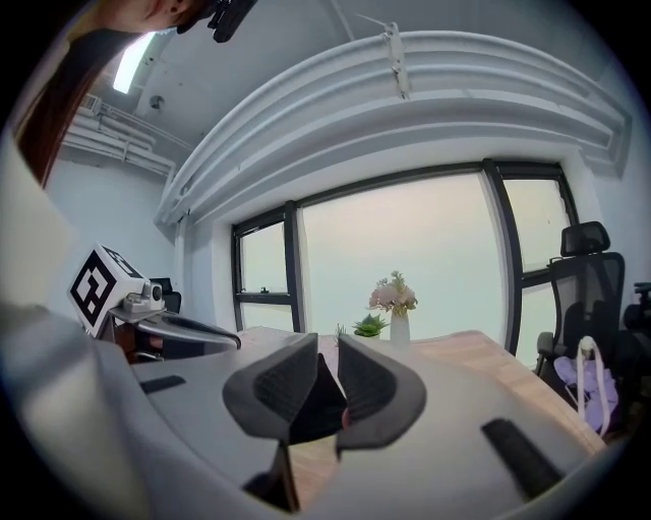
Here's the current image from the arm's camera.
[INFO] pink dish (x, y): Not in the image
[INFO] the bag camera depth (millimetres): 326
